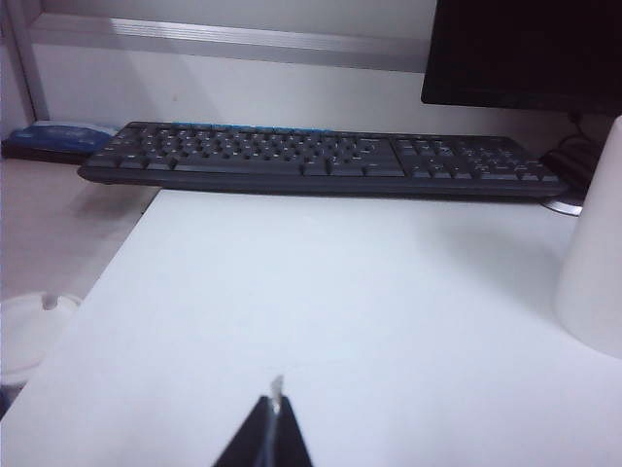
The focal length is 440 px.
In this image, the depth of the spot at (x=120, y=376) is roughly 22.5 centimetres.
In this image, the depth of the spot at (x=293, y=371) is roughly 23.5 centimetres.
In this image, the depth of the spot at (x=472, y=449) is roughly 20.4 centimetres.
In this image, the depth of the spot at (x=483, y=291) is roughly 30.6 centimetres.
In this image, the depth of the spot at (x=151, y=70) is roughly 57.4 centimetres.
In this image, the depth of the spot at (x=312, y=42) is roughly 55.2 centimetres.
